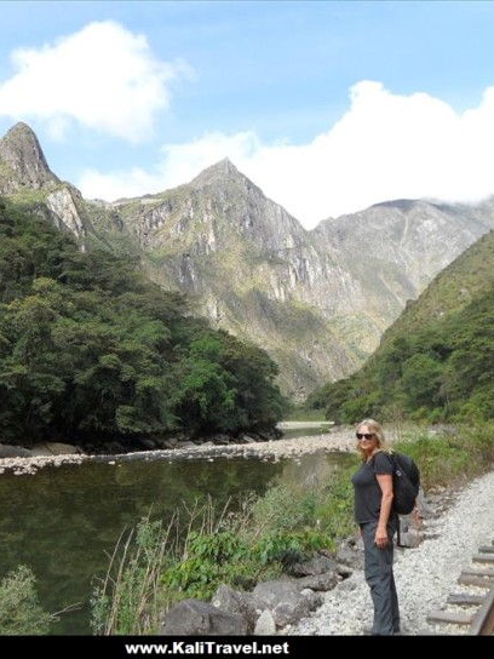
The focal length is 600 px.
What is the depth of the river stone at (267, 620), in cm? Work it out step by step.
Endpoints: (265, 609), (265, 635)
Actual size ≈ 23.8 cm
Size in the image = 635 − 609 = 26 px
Distance from the camera = focal length × actual size / size in the image = 600 × 23.8 / 26 = 549.2 cm
